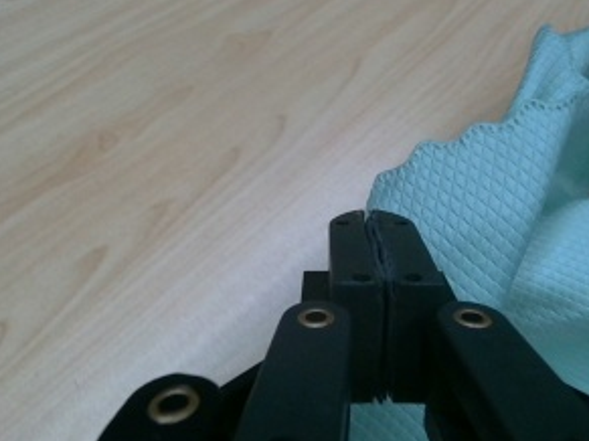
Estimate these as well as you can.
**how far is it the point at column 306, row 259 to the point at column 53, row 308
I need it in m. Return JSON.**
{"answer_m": 0.115}

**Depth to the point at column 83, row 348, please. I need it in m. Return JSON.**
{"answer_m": 0.191}

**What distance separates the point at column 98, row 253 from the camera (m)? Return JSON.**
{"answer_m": 0.215}

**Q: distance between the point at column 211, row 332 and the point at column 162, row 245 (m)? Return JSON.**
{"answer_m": 0.051}

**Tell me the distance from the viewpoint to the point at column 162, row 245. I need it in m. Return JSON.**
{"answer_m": 0.214}

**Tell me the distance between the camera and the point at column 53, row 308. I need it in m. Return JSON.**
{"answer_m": 0.202}

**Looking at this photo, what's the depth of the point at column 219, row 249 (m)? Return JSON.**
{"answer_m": 0.211}

